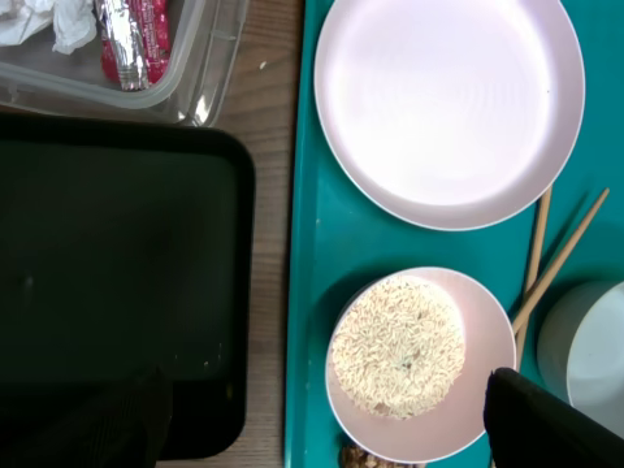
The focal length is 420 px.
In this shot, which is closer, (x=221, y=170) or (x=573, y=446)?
(x=573, y=446)

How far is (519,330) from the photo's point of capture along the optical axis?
29.8cm

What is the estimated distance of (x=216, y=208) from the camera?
0.887 ft

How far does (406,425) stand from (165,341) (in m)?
0.17

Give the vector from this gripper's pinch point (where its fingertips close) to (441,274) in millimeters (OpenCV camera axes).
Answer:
(74, -9, 155)

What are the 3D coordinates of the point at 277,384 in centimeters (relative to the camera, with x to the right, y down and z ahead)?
(-2.3, 10.1, 28.6)

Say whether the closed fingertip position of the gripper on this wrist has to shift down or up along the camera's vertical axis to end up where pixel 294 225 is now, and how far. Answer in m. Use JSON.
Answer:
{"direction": "up", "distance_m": 0.039}

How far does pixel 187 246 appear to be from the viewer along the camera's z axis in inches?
10.62

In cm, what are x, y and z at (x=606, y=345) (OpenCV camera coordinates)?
(22.7, 8.6, 31.3)

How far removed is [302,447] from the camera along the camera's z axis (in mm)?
286

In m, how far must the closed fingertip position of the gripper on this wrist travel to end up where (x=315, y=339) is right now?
0.19

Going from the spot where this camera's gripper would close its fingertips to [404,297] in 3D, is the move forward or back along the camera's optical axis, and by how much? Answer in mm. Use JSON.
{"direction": "forward", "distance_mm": 177}

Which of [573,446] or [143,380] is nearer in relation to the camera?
[573,446]

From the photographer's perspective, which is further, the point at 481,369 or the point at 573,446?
the point at 481,369

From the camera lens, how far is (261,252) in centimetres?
27.9

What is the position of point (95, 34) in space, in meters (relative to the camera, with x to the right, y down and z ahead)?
(-0.117, -0.108, 0.232)

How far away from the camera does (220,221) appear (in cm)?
27.1

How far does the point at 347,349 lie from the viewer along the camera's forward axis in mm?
269

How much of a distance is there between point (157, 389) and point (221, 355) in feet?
0.64

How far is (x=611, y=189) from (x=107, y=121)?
0.35m

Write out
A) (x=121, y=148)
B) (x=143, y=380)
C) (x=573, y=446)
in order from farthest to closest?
(x=121, y=148), (x=143, y=380), (x=573, y=446)

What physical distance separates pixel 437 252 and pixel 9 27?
0.929 feet

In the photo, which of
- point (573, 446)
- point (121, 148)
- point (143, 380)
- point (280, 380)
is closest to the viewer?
point (573, 446)

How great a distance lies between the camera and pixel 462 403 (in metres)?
0.27

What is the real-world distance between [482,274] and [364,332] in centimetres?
9.9

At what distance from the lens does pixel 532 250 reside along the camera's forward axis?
299mm

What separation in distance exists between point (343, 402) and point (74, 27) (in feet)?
0.86
